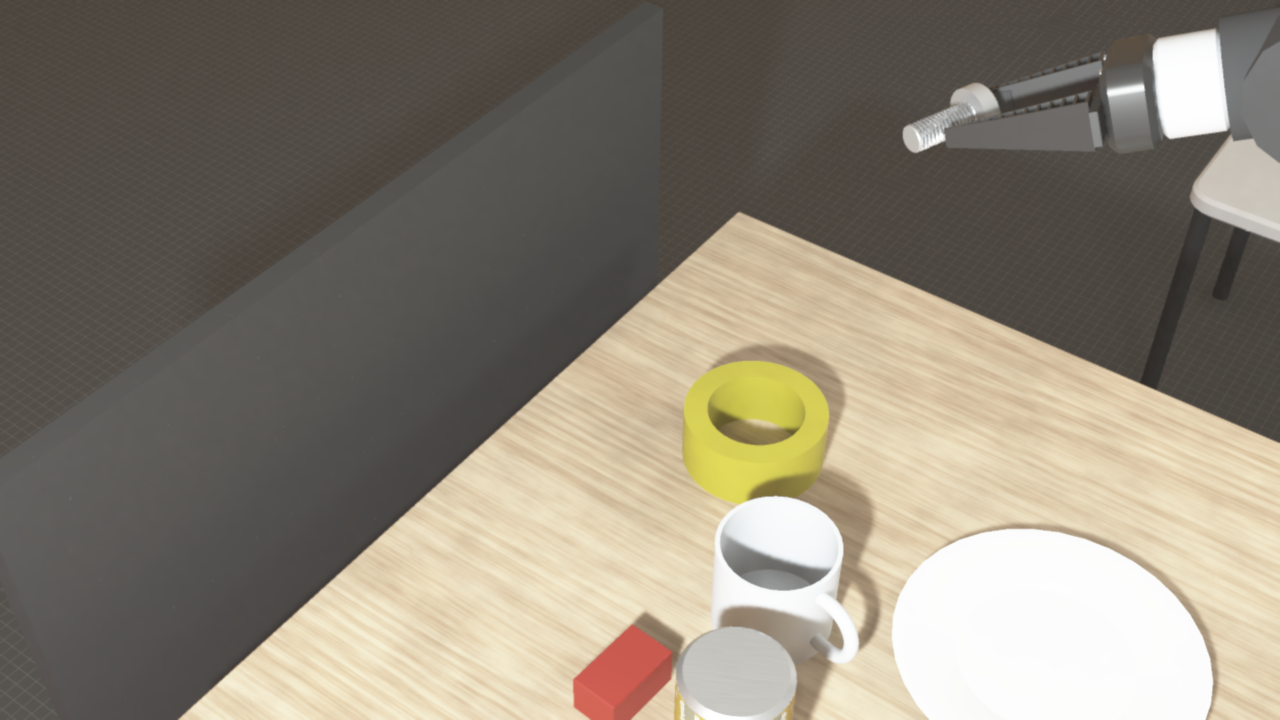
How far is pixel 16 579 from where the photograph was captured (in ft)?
3.30

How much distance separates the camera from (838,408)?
1.27m

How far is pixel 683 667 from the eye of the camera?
3.105 ft

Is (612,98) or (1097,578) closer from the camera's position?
(1097,578)

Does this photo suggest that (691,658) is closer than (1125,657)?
Yes

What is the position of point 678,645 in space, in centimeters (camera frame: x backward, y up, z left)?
(-109.4, -20.1, -2.7)

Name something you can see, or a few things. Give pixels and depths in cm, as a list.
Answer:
- mug (782,562): 113.2 cm

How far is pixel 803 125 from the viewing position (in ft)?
10.53

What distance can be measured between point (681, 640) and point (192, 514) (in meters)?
0.37

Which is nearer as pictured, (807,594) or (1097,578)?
(807,594)

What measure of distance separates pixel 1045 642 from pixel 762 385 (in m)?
0.29

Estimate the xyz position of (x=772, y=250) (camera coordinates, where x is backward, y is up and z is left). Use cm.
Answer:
(-142.0, 10.0, -12.1)

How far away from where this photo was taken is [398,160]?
3.11 metres

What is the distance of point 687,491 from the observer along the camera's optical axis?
3.941 ft

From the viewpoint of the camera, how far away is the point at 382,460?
1312 millimetres

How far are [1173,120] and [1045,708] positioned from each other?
40.0cm

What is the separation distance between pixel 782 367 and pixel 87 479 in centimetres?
52.8

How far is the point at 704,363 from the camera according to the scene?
1308 millimetres
